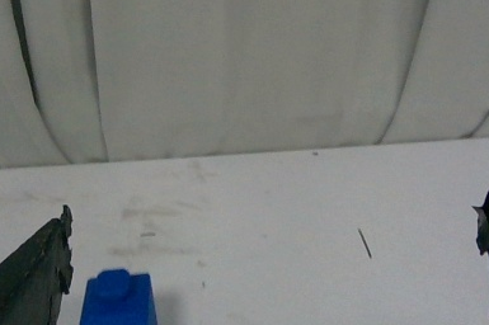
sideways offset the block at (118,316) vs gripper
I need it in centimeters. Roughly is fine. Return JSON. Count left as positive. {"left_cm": 7}
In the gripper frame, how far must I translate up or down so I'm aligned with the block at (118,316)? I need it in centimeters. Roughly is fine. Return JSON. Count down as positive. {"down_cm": 21}
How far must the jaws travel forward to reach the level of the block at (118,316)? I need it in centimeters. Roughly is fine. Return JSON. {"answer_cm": 14}
